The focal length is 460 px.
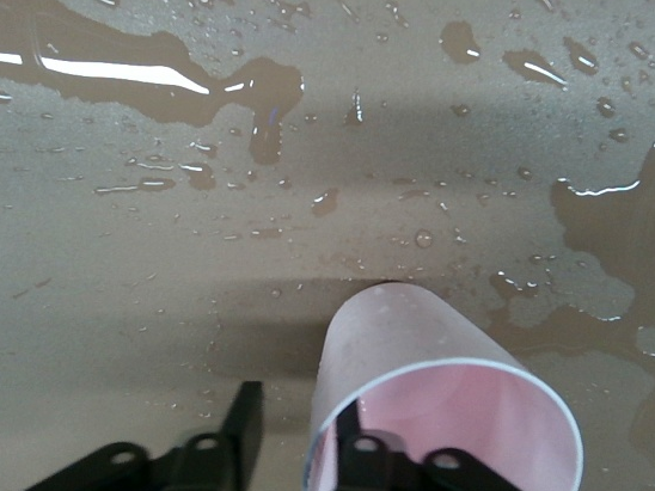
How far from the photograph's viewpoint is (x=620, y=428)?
0.738 feet

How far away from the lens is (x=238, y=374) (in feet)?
0.683

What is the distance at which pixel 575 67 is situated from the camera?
0.580 ft

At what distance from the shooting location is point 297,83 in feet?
0.573

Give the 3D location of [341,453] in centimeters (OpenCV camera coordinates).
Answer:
(0.4, 5.4, 11.8)

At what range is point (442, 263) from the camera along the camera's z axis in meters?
0.197

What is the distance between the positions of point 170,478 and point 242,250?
0.099 metres

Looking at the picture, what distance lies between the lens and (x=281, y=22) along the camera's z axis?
0.553ft

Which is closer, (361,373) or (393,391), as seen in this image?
(361,373)

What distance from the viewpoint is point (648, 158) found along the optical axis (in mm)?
188

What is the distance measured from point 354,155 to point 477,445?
11.8cm

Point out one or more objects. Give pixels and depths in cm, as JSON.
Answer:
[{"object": "cup", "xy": [418, 343], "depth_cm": 12.7}]

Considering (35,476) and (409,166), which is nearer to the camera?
(409,166)

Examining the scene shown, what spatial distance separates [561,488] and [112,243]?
0.590 ft

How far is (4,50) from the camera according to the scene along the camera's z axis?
168 millimetres

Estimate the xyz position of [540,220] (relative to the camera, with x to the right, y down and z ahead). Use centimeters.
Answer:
(8.9, -1.0, 19.3)

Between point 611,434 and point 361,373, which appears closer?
point 361,373
